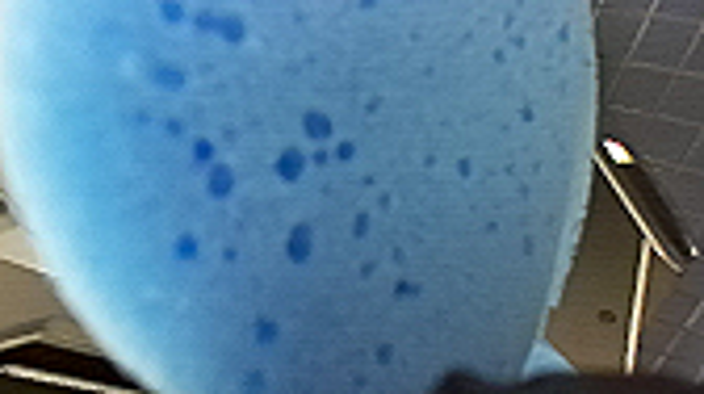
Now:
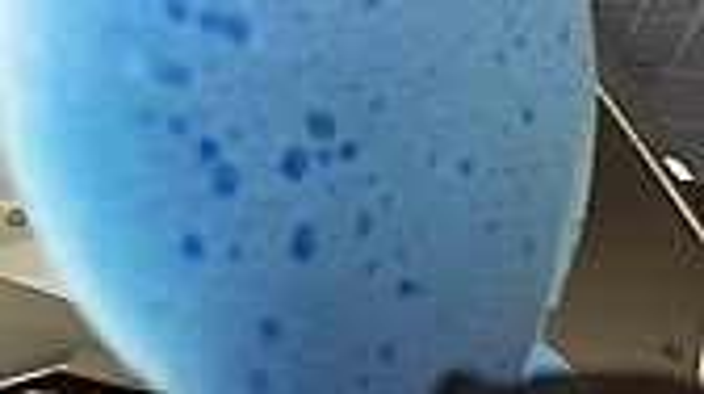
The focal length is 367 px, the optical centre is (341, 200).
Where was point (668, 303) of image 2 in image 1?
[603, 273]
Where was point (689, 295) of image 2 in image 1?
[620, 265]
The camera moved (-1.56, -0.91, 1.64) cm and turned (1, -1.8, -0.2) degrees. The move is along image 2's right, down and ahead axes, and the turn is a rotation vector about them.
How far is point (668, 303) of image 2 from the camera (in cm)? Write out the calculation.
Same point in image 1: (603, 273)
Lens distortion: small
Without the rotation = (603, 273) rotated by (-1, 1.8, 0.2) degrees = (622, 282)
Shift in x = 622 - 668 = -46 px
Pixels from centre = 622 - 341 = 281 px
Depth = (focal length * move right - pixels from centre * move ahead) / shift = (367 * (-1.56) - 281 * 1.64) / (-46) = (-572.52 - 460.84) / (-46) = -1033.36 / (-46) = 22.5 cm
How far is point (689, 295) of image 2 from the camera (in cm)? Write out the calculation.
Same point in image 1: (620, 265)
Lens distortion: small
Without the rotation = (620, 265) rotated by (-1, 1.8, 0.2) degrees = (639, 274)
Shift in x = 639 - 689 = -50 px
Pixels from centre = 639 - 341 = 298 px
Depth = (focal length * move right - pixels from centre * move ahead) / shift = (367 * (-1.56) - 298 * 1.64) / (-50) = (-572.52 - 488.72) / (-50) = -1061.24 / (-50) = 21.2 cm
